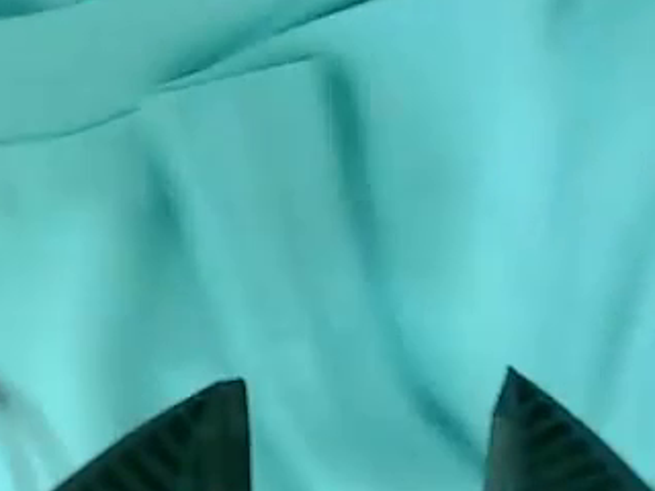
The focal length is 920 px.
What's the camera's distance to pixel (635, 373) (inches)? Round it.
approximately 7 in
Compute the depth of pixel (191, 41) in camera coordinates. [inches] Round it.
approximately 7 in
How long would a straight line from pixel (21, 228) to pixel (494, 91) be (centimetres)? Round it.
approximately 9 cm
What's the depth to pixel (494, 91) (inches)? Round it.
approximately 7 in
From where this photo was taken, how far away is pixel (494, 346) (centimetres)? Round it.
approximately 17 cm
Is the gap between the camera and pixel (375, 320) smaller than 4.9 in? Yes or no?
no
